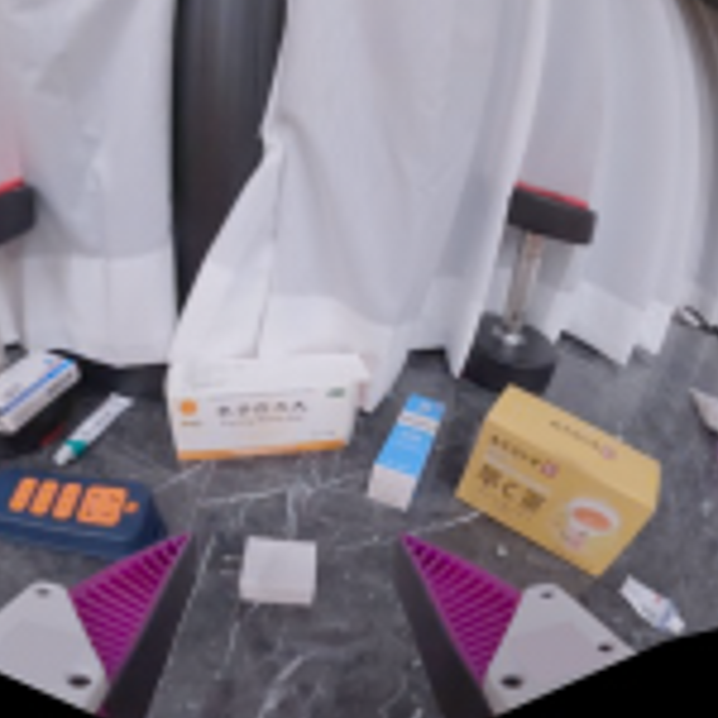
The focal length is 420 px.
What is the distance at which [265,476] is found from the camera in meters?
0.370

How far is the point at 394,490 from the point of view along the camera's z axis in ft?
1.149

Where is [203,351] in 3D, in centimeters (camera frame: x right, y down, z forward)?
(-14.5, -0.8, 37.6)

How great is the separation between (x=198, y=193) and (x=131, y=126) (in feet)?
0.292

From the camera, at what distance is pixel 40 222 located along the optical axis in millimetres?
313

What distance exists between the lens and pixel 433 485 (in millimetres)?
388

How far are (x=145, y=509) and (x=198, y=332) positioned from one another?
169 mm

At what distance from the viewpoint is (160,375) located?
0.409 metres

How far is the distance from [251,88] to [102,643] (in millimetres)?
380

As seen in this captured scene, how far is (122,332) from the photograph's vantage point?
35.1cm

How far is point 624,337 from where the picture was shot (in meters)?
0.647

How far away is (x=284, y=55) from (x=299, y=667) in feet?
1.545

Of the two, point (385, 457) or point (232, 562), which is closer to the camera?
point (232, 562)

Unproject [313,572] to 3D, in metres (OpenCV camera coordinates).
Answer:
(-0.028, 0.148, 0.264)

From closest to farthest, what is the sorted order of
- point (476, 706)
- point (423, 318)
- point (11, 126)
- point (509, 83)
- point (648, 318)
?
point (476, 706), point (11, 126), point (509, 83), point (423, 318), point (648, 318)

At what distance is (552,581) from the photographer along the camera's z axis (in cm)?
29.9

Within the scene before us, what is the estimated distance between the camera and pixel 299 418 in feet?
1.249

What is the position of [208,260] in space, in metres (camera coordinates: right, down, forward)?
(-0.130, -0.088, 0.344)

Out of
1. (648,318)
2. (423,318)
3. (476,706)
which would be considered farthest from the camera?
(648,318)

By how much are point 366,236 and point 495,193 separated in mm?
181

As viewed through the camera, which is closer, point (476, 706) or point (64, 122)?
point (476, 706)

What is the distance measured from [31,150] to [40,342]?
22.8cm

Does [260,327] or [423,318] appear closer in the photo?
[260,327]
